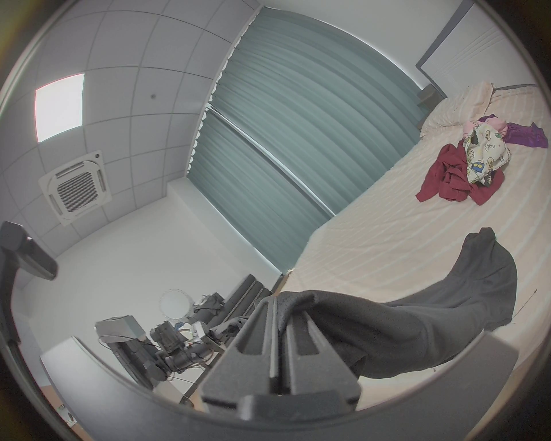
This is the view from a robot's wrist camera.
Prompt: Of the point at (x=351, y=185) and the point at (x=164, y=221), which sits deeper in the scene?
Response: The point at (x=164, y=221)

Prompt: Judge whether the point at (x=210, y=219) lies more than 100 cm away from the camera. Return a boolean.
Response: True

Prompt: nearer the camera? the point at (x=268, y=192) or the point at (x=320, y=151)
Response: The point at (x=320, y=151)

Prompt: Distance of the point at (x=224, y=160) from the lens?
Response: 229 cm

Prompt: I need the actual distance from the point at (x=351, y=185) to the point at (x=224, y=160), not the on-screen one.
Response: 195 cm

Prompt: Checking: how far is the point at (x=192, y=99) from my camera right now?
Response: 167 cm

